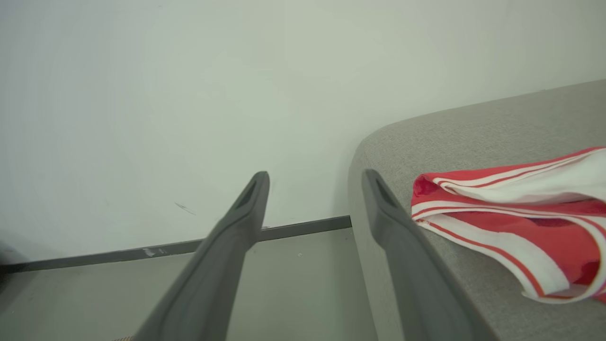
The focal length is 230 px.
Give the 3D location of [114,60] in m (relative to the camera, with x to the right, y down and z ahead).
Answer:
(-0.348, -0.200, 0.417)

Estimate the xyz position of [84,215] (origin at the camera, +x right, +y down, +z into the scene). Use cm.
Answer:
(-62.9, 13.3, 64.9)

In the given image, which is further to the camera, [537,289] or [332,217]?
[332,217]

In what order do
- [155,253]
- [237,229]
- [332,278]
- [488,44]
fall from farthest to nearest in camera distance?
1. [155,253]
2. [332,278]
3. [488,44]
4. [237,229]

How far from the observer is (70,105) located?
18.29 inches

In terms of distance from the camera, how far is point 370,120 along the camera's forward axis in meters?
0.484

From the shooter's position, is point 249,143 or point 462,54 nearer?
point 462,54

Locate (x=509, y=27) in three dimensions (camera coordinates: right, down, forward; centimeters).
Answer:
(34.6, -23.9, 37.7)

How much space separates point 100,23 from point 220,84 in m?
0.220

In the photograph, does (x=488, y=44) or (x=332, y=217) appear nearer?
(x=488, y=44)

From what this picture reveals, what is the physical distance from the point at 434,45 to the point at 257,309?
651 millimetres

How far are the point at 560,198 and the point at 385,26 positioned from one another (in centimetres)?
34.3

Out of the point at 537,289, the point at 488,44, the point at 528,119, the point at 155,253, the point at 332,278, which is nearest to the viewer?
the point at 537,289

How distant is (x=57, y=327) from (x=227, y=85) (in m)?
0.810

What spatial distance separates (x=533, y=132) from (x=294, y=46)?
0.359 metres

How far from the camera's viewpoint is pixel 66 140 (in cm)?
51.1

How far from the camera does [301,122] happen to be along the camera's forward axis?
487 mm

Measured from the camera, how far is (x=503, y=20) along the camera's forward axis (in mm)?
371

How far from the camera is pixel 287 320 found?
506 millimetres

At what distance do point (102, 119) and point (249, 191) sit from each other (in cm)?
57.4

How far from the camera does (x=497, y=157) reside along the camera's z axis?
0.247 meters

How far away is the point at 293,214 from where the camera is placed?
0.648 metres

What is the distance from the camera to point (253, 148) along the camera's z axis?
1.725ft
